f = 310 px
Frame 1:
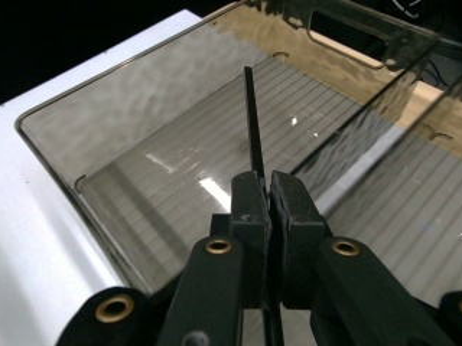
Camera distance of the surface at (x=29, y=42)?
47.4 centimeters.
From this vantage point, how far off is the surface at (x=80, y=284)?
21.6 centimeters.
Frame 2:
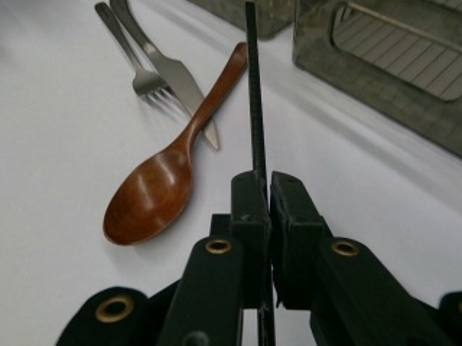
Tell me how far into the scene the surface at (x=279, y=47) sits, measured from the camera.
25.4 centimeters.
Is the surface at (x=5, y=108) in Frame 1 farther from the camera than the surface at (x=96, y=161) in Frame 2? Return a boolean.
True
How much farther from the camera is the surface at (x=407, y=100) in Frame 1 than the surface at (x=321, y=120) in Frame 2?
4.8 centimeters.
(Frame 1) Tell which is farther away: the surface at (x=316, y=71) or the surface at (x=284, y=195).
The surface at (x=316, y=71).
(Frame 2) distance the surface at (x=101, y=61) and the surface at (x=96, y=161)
11.1 centimeters.
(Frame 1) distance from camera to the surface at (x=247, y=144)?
27.3 centimeters.
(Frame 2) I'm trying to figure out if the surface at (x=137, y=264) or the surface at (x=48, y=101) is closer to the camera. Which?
The surface at (x=137, y=264).
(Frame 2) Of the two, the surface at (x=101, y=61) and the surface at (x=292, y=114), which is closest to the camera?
The surface at (x=292, y=114).
